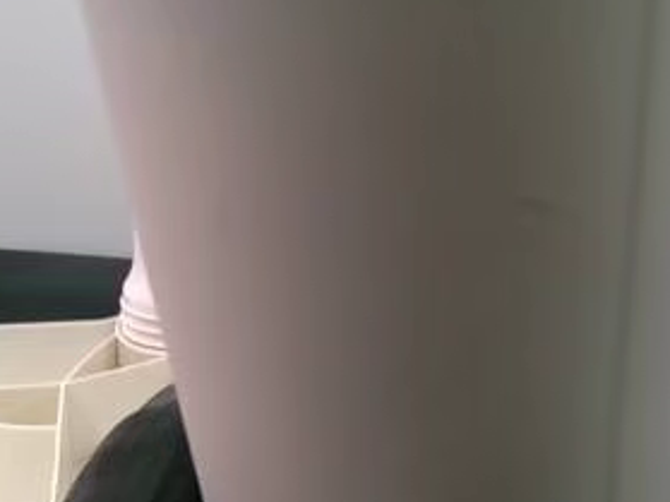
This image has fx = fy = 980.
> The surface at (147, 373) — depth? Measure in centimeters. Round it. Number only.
35
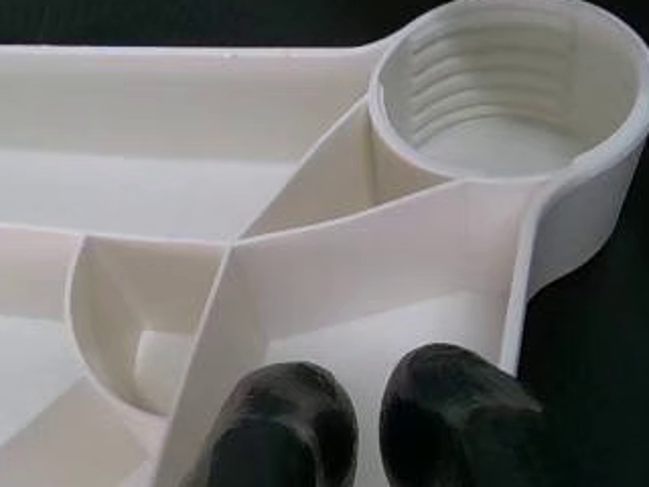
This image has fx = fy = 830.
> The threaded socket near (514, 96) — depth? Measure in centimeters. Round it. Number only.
17
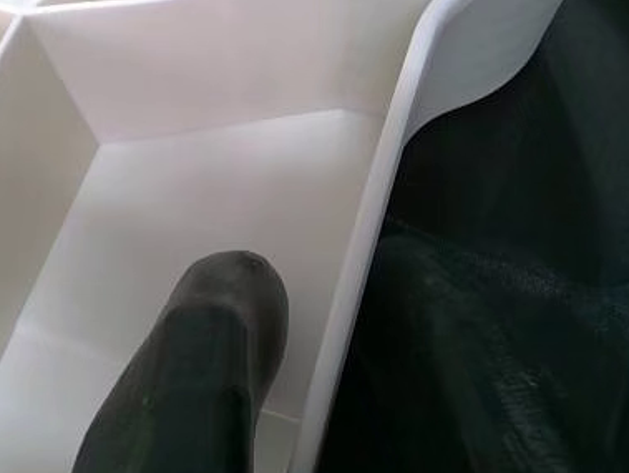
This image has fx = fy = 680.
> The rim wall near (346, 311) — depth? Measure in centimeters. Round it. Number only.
7
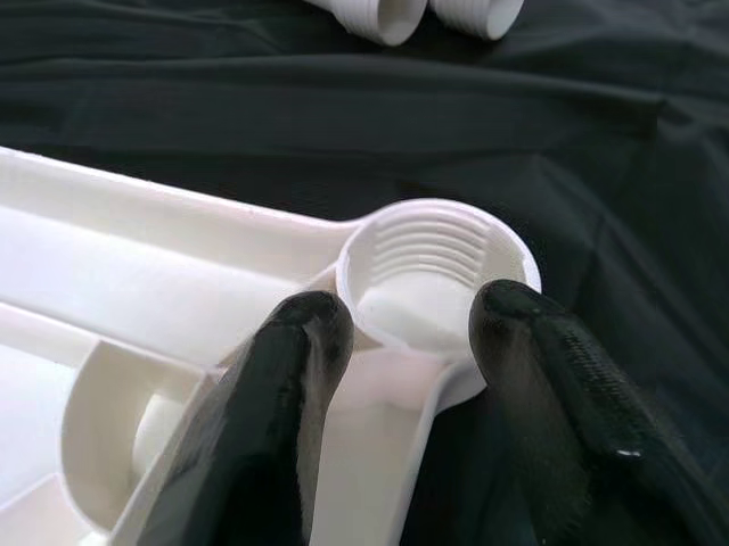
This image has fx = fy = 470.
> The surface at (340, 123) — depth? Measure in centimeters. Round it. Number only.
23
